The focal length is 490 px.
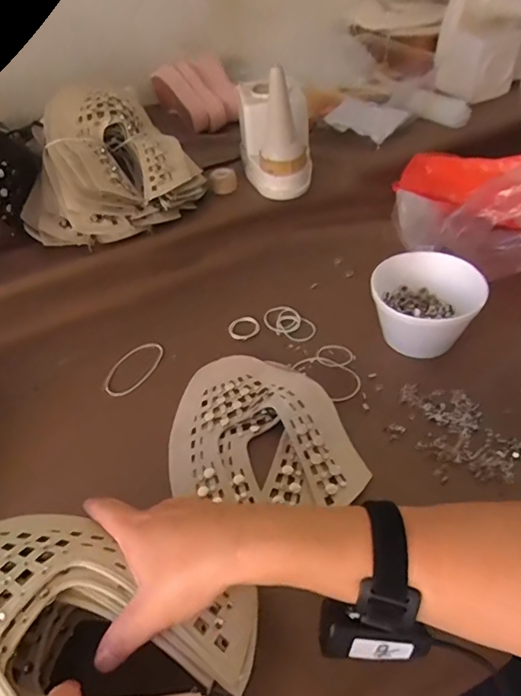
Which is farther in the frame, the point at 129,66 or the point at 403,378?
the point at 129,66

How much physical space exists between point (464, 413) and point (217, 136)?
0.686 m

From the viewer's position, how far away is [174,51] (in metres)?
1.105

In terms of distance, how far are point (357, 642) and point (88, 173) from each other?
0.614 m

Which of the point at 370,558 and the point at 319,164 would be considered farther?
the point at 319,164

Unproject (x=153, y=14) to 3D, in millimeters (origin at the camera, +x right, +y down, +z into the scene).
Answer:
(-230, -720, 1067)

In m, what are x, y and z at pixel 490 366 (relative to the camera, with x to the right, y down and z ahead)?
(0.269, 0.021, 0.581)

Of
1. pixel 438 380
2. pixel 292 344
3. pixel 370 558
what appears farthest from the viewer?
pixel 292 344

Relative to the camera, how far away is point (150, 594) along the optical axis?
0.323 metres

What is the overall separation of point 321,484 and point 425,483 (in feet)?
0.341

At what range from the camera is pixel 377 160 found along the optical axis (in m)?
0.866

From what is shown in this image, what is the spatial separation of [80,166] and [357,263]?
0.413 metres

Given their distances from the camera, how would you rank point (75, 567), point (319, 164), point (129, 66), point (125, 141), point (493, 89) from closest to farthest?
point (75, 567) → point (125, 141) → point (319, 164) → point (493, 89) → point (129, 66)

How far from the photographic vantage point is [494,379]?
22.60 inches

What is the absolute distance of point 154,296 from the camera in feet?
2.241

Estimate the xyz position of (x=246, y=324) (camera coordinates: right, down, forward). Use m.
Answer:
(-0.019, -0.032, 0.677)

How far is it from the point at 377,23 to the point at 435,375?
1.024 metres

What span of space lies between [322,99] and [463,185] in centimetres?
37.3

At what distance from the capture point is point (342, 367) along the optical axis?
0.603m

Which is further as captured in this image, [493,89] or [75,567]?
[493,89]

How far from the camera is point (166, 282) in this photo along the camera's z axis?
696mm

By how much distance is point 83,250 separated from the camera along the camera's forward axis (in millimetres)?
697

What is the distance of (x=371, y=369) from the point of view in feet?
1.967
